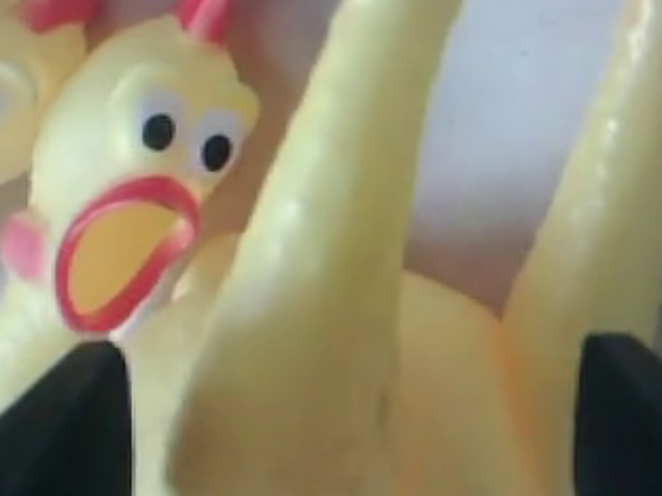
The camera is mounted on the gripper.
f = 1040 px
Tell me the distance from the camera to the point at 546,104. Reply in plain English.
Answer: In camera coordinates, the point at 546,104 has a depth of 181 millimeters.
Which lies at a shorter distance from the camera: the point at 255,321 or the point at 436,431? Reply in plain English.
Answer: The nearer to the camera, of the point at 255,321 and the point at 436,431, is the point at 255,321.
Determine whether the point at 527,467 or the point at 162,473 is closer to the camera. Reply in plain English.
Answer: Between the point at 162,473 and the point at 527,467, the nearer to the camera turns out to be the point at 162,473.
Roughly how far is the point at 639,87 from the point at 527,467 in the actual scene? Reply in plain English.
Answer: The straight-line distance between the point at 639,87 and the point at 527,467 is 59 millimeters.
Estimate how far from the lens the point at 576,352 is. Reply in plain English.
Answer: Seen from the camera, the point at 576,352 lies at a depth of 158 millimeters.
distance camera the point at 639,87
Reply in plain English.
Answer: In this image, the depth of the point at 639,87 is roughly 146 millimeters.
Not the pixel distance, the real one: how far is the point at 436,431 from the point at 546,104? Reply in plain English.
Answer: The 3D distance between the point at 436,431 and the point at 546,104 comes to 63 millimeters.
